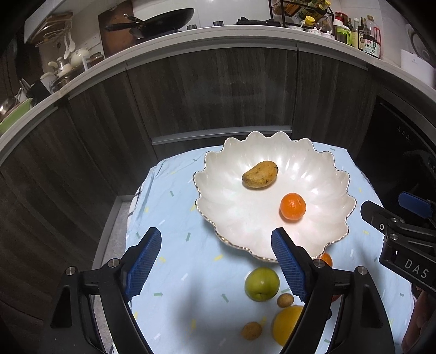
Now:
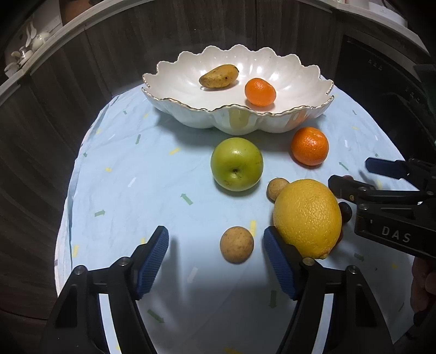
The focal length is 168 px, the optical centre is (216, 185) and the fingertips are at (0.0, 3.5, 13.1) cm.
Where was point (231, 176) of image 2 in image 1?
[257, 295]
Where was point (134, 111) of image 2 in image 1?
[180, 196]
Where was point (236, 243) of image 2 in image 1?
[251, 332]
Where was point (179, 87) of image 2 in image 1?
[223, 182]
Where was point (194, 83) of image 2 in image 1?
[237, 177]
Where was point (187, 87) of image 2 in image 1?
[230, 182]
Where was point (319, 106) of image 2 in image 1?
[339, 239]
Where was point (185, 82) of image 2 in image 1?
[229, 176]
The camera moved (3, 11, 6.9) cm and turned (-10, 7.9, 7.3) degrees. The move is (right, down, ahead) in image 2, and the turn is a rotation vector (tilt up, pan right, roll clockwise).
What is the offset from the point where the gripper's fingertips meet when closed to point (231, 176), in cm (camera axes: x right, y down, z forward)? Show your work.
Match in image 1: (257, 295)
Lens distortion: too large to triangulate
Depth by eye ≈ 13.7 cm
Right of the camera = (x - centre x) * depth / focal length = (231 - 216) * 13.7 / 168 = 1.2 cm
Down from the camera = (y - centre y) * depth / focal length = (176 - 185) * 13.7 / 168 = -0.7 cm
Offset = (right, down, depth) - fingertips = (1.2, -0.7, 13.7) - (0.0, 3.5, 13.1) = (1.2, -4.2, 0.6) cm
Between the fingers? no
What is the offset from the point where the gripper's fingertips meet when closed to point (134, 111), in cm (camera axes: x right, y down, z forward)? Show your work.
Match in image 1: (180, 196)
Lens distortion: too large to triangulate
Depth by eye ≈ 25.4 cm
Right of the camera ≈ -14.6 cm
Down from the camera ≈ -13.2 cm
Offset = (right, down, depth) - fingertips = (-14.6, -13.2, 25.4) - (0.0, 3.5, 13.1) = (-14.6, -16.7, 12.3) cm
Between the fingers? no
